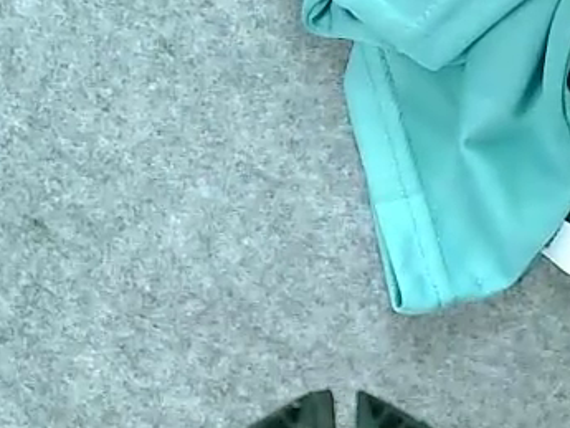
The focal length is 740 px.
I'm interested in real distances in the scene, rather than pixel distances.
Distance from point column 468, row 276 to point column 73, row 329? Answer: The distance of point column 73, row 329 from point column 468, row 276 is about 151 mm.
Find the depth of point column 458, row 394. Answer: The distance from the camera to point column 458, row 394 is 255 mm.
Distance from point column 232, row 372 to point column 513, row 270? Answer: The segment joining point column 513, row 270 and point column 232, row 372 has a length of 110 mm.
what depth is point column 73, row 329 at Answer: In this image, the depth of point column 73, row 329 is roughly 293 mm.
